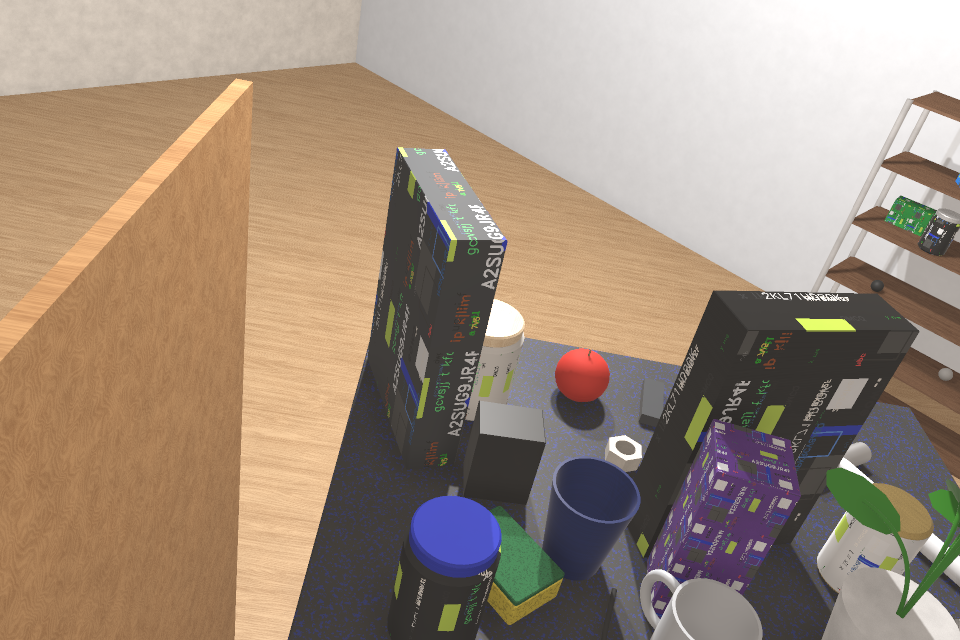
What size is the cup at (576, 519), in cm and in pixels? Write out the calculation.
Real size ~ 10.9 cm
Edges: (551, 557), (613, 464)
Apparent size = sqrt((613 - 551)**2 + (557 - 464)**2) = 112 px
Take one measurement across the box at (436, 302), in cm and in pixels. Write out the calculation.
Real size ~ 32.6 cm
Edges: (413, 468), (456, 166)
Apparent size = sqrt((456 - 413)**2 + (468 - 166)**2) = 305 px
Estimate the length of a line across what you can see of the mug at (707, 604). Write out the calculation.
Real size ~ 10.0 cm
Edges: (641, 604), (750, 604)
Apparent size = 750 - 641 = 109 px
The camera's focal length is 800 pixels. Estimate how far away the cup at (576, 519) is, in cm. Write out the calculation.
Depth = focal length * real size / apparent size = 800 * 10.9 / 112 = 77.9 cm
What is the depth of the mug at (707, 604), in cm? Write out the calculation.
Depth = focal length * real size / apparent size = 800 * 10.0 / 109 = 73.4 cm
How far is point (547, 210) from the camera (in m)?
3.67
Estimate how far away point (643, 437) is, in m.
0.99
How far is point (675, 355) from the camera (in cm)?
288.2
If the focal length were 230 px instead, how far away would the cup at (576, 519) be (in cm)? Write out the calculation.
Depth = focal length * real size / apparent size = 230 * 10.9 / 112 = 22.4 cm
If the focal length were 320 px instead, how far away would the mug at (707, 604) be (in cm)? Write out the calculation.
Depth = focal length * real size / apparent size = 320 * 10.0 / 109 = 29.4 cm
